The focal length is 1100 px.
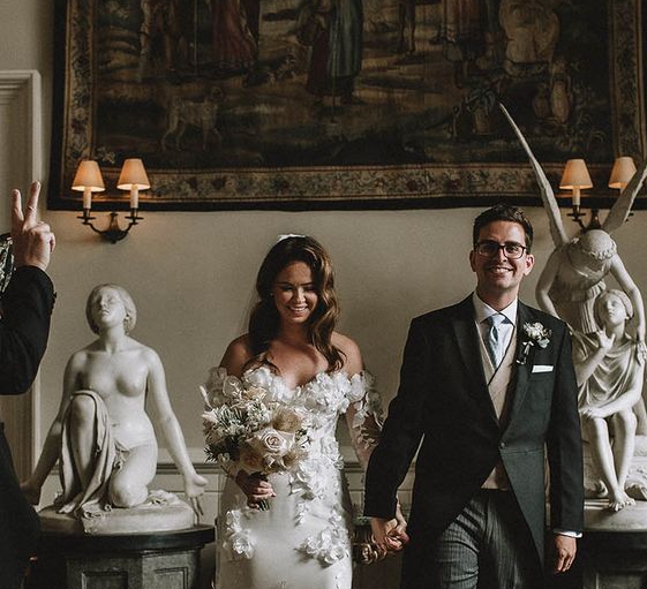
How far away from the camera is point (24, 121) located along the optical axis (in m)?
6.27

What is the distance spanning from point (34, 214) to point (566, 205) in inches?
147

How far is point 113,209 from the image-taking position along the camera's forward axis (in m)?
6.14

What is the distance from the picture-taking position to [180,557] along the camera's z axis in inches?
202

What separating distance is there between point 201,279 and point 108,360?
1.06 metres

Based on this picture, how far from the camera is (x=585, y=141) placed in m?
6.04

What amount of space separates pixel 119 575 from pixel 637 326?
2.68m

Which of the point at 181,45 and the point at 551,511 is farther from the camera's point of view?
the point at 181,45

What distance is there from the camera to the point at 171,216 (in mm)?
6210

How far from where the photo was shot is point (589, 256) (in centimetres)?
522

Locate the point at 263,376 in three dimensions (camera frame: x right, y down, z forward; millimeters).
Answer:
(-242, 331, 4485)

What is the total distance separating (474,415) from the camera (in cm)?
422

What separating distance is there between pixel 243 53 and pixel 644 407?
2.90 metres

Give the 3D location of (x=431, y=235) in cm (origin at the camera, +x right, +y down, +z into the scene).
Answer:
(60, -33, 610)

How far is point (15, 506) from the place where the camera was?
9.44 ft

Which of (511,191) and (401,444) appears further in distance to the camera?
(511,191)

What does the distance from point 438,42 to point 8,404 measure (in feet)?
10.3

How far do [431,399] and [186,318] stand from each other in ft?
7.34

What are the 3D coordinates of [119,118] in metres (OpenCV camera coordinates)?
(-1.14, -0.99, 6.23)

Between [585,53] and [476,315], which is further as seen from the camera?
[585,53]

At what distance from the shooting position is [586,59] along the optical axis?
6.09 meters
